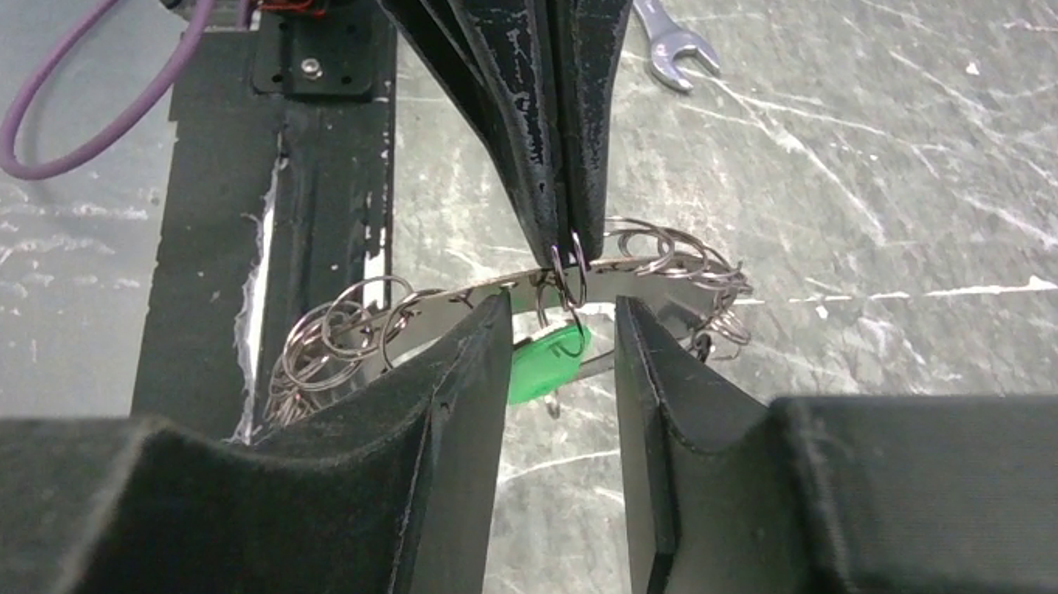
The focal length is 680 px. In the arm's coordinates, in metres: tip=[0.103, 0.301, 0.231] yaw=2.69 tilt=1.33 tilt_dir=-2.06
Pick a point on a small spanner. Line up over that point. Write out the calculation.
Small spanner: pixel (675, 42)
Going straight down, the gripper lands at: (511, 455)
Gap right in the image ≈ 0.099 m
Gap up in the image ≈ 0.279 m
Image right, in the arm's axes = (cos(yaw), sin(yaw)) = (cos(2.69), sin(2.69)) = (-0.900, 0.436)
Image up, in the arm's axes = (-sin(yaw), cos(yaw)) = (-0.436, -0.900)
Move = gap right × image right + gap up × image up = 0.099 × (-0.900, 0.436) + 0.279 × (-0.436, -0.900) = (-0.211, -0.208) m
Target = tip + move = (0.103, 0.301) + (-0.211, -0.208) = (-0.108, 0.093) m
Length of the move = √((-0.211)² + (-0.208)²) = 0.296 m
Lined up to begin with (within 0.02 m)? 0.296 ≥ 0.02, so no
